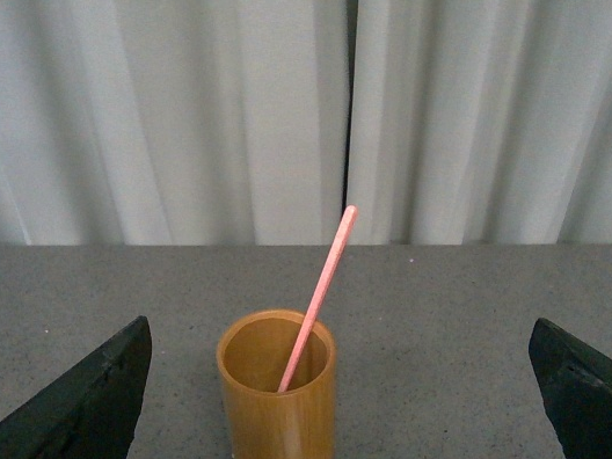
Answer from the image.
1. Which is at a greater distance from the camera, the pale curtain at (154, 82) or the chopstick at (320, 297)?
The pale curtain
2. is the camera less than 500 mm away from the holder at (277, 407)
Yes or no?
Yes
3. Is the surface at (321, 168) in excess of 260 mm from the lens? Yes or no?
Yes
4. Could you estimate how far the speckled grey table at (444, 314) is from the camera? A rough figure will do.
~536 mm
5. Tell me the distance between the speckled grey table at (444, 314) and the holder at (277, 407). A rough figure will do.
~310 mm
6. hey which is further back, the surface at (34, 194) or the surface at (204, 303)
The surface at (34, 194)
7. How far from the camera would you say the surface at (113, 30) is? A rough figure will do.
~500 mm
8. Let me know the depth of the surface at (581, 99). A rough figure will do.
~557 mm
